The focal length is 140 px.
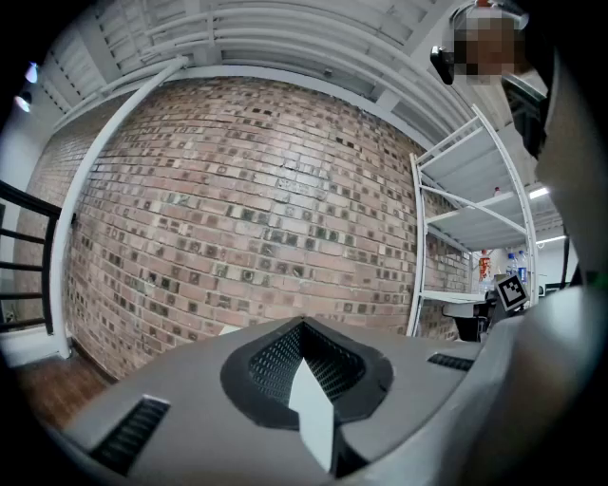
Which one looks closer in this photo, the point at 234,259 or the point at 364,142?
the point at 234,259

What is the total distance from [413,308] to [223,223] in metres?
1.042

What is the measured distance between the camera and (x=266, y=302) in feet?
1.759

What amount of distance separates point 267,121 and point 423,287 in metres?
1.296

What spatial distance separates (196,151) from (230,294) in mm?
725

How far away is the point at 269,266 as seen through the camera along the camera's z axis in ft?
1.846

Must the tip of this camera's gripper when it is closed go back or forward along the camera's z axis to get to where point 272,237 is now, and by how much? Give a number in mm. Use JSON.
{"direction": "forward", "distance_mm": 474}

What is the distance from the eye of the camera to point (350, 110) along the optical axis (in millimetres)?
854

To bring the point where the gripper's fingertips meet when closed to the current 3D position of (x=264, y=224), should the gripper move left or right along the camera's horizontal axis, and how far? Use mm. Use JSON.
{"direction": "left", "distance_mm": 175}

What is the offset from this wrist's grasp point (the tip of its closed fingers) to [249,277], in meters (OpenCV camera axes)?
(-0.225, 0.091, 0.427)

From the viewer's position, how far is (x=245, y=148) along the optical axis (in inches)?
24.45

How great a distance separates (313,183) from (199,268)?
24.66 inches

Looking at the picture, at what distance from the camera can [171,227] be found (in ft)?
1.605

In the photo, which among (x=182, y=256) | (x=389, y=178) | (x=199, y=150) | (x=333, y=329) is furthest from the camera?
(x=389, y=178)

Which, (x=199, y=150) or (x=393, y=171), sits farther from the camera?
(x=393, y=171)

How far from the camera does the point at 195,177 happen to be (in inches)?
21.39

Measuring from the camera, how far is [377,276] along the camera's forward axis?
0.667 meters

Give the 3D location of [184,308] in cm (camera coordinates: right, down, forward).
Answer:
(-48.8, 27.8, 45.3)

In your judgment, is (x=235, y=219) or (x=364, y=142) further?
(x=364, y=142)

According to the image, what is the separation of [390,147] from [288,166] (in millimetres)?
838

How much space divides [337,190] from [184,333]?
3.162ft

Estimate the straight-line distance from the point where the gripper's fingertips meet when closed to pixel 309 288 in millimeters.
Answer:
495

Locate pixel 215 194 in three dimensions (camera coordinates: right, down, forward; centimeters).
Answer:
(-39.2, -20.8, 55.6)

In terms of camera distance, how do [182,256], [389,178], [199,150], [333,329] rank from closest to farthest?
[333,329] → [182,256] → [199,150] → [389,178]

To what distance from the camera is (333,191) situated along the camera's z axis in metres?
0.687

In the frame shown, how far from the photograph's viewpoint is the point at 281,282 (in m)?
0.563

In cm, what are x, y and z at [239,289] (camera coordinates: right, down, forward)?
(-25.4, 19.3, 52.1)
